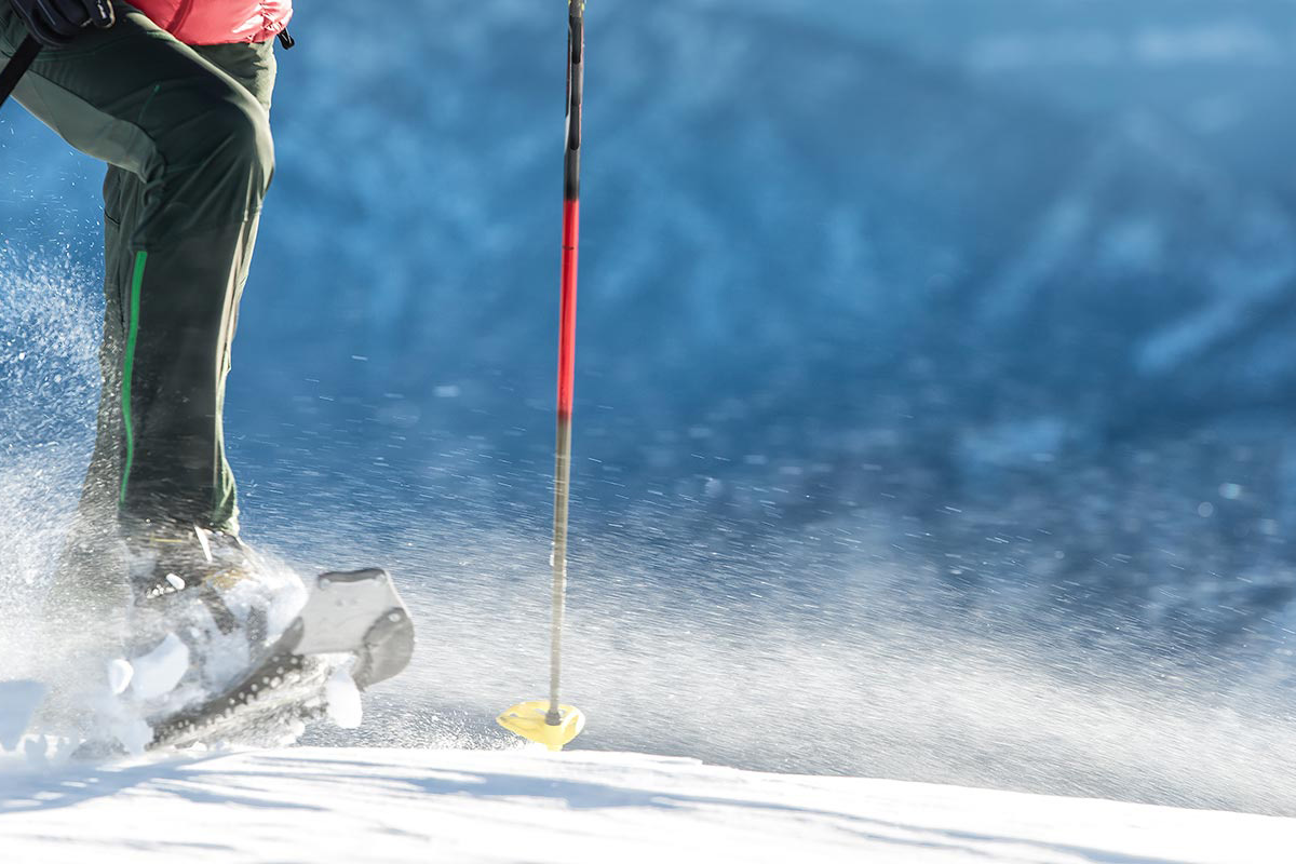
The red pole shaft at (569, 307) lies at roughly 7.6ft from the camera.
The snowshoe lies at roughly 6.6ft from the camera.
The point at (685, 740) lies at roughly 9.9ft from the camera.
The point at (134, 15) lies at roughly 6.8ft from the camera.
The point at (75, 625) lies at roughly 7.0ft from the camera.
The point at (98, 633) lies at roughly 6.9ft from the camera.
